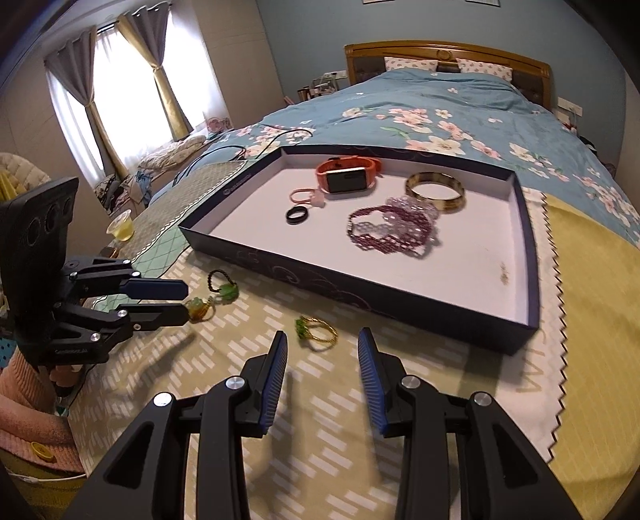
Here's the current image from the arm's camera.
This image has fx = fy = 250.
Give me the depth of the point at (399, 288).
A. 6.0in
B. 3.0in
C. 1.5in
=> A
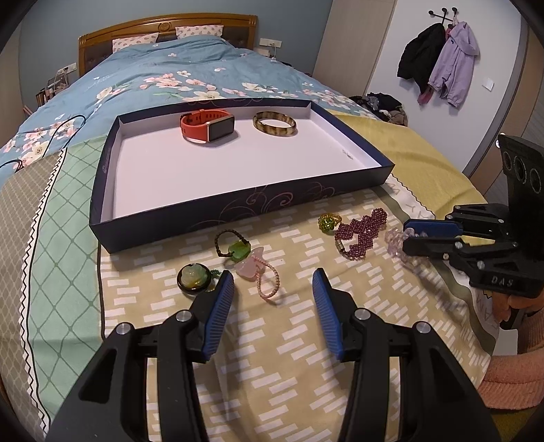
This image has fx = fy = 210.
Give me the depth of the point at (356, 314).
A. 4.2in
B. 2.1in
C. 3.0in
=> C
